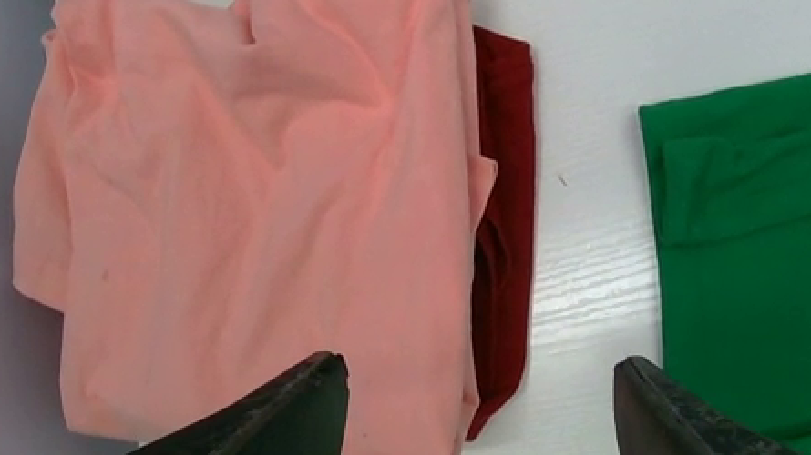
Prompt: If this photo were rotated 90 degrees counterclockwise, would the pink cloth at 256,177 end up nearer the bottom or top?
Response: bottom

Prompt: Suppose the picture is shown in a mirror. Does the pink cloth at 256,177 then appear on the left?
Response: no

